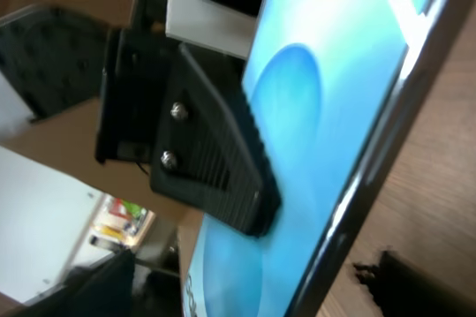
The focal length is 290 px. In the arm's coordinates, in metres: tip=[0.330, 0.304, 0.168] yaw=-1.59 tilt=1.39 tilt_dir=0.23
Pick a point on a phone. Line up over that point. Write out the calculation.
Phone: at (348, 56)
Where the gripper would land: (255, 263)
Error right in the picture: about 0.065 m
Error up in the picture: about 0.005 m
Picture right, in the arm's axes = (cos(yaw), sin(yaw)) = (cos(-1.59), sin(-1.59)) = (-0.019, -1.000)
Picture up, in the arm's axes = (-sin(yaw), cos(yaw)) = (1.000, -0.019)
Move = error right * picture right + error up * picture up = 0.065 * (-0.019, -1.000) + 0.005 * (1.000, -0.019) = (0.004, -0.065) m
Goal = tip + move = (0.330, 0.304) + (0.004, -0.065) = (0.334, 0.239) m
Length of the move = sqrt(0.004^2 + (-0.065)^2) = 0.065 m
Lined up before the move (within 0.02 m)? 0.065 >= 0.02, so no
